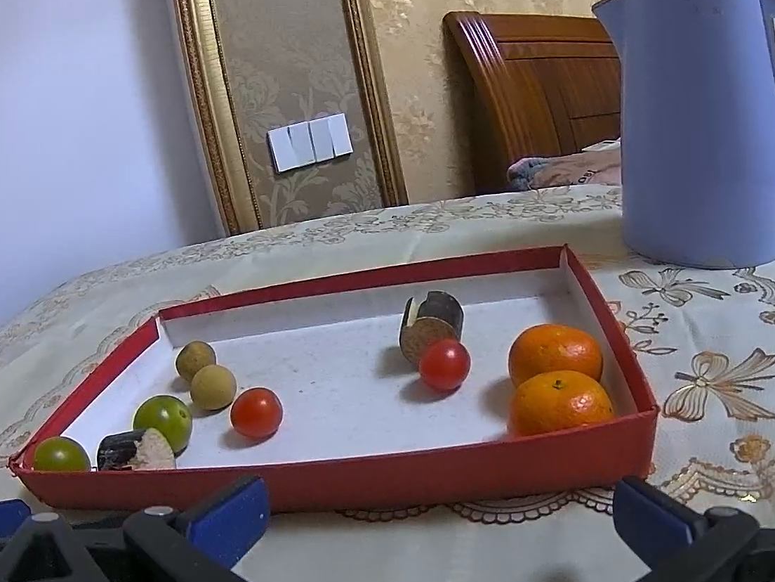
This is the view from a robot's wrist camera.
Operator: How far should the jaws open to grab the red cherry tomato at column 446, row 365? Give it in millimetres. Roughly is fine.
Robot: 27
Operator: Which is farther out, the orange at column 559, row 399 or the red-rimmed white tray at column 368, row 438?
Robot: red-rimmed white tray
